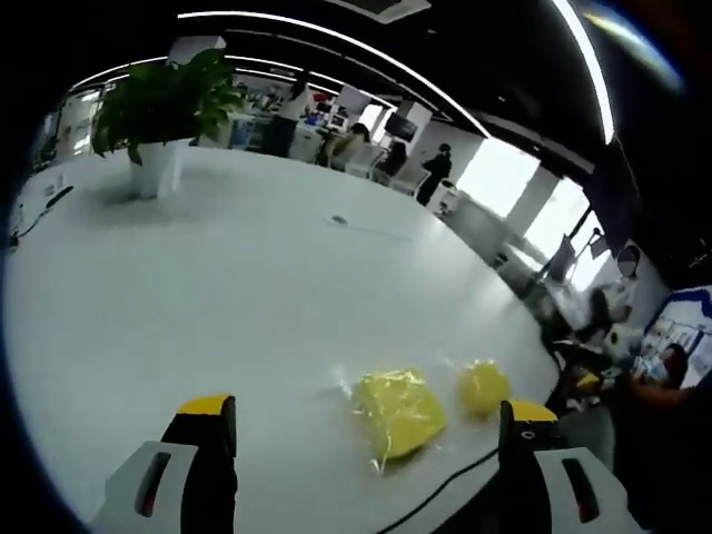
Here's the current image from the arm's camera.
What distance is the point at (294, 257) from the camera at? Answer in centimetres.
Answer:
37.2
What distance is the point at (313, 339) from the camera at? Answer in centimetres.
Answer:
27.0
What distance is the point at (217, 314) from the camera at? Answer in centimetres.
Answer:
22.9
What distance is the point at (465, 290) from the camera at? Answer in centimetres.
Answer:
58.7
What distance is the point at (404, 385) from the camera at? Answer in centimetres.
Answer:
22.4
